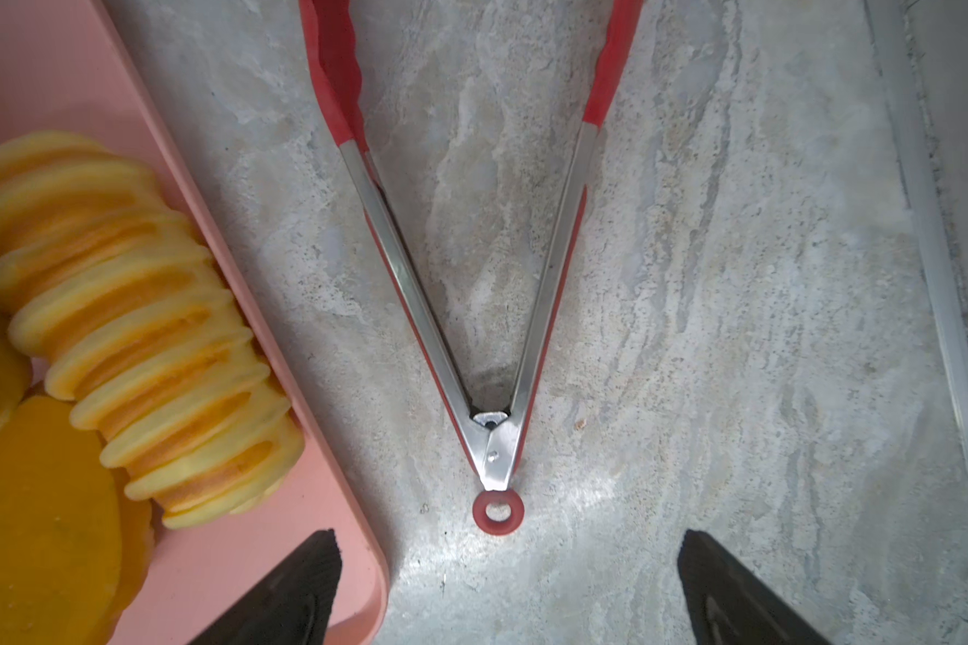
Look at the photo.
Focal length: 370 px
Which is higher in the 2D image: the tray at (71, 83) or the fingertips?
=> In the 2D image, the tray at (71, 83) appears higher than the fingertips.
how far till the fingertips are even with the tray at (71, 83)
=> Estimated 11.9 centimetres.
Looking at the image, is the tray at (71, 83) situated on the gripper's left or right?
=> The tray at (71, 83)? left.
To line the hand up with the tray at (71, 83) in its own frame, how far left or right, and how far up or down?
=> The gripper should go 17.3 centimetres to the left and 10.9 centimetres up.
